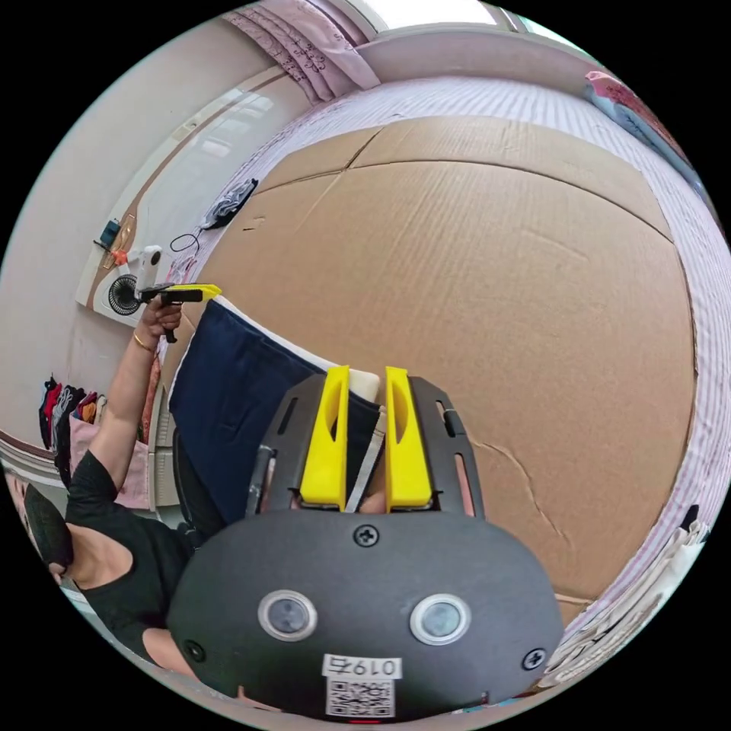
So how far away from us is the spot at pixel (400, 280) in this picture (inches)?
11.9 inches
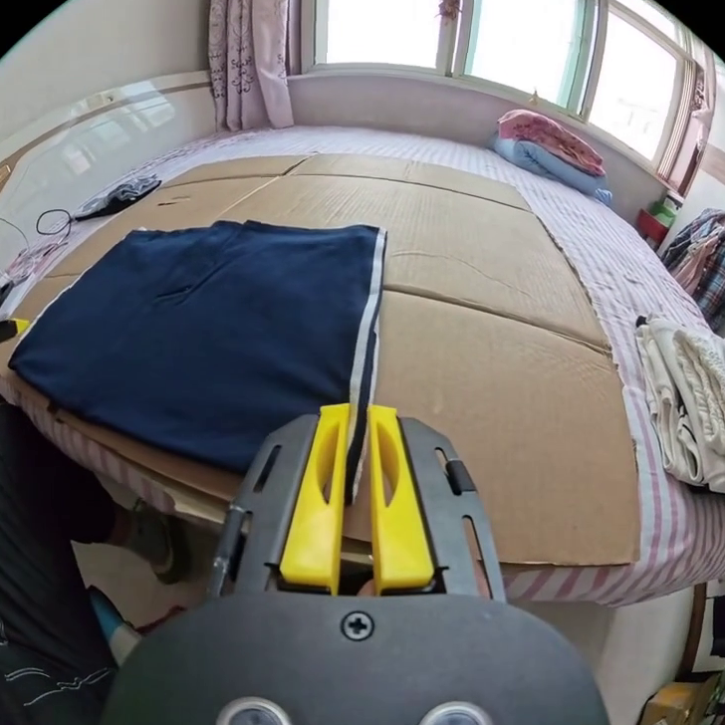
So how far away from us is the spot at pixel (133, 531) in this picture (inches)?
24.8 inches
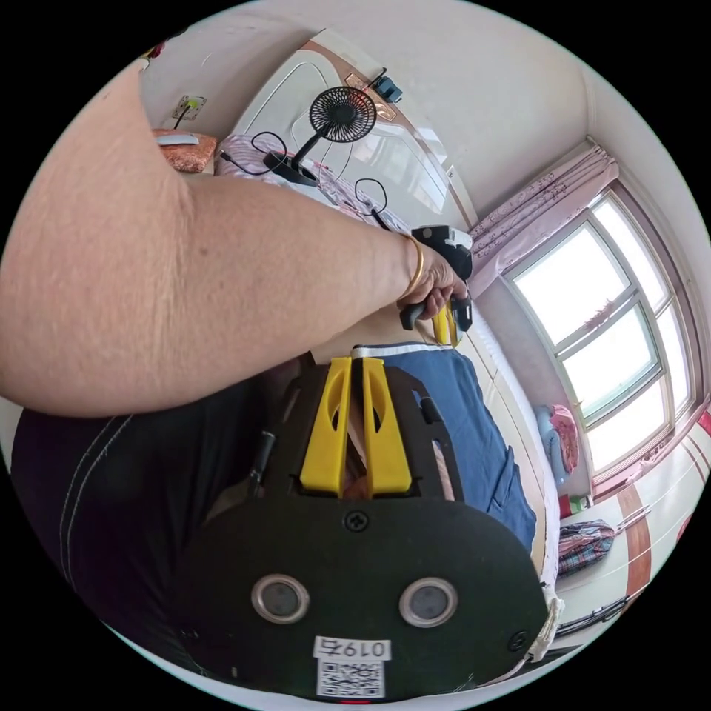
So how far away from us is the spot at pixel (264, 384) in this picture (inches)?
7.9 inches
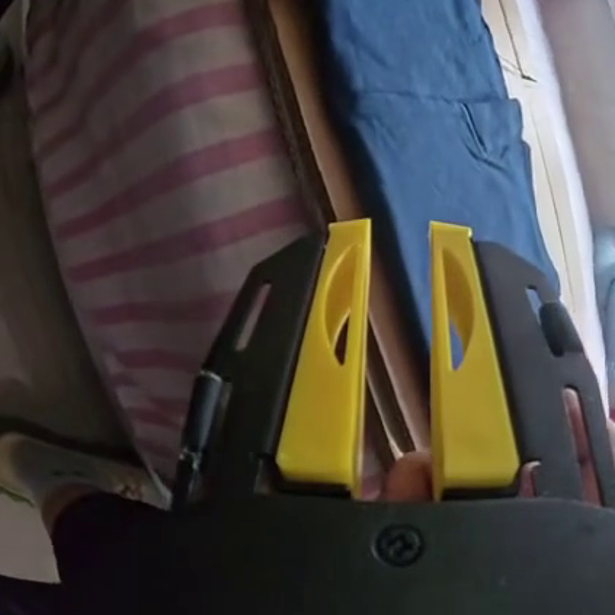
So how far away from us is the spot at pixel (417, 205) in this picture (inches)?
12.6 inches
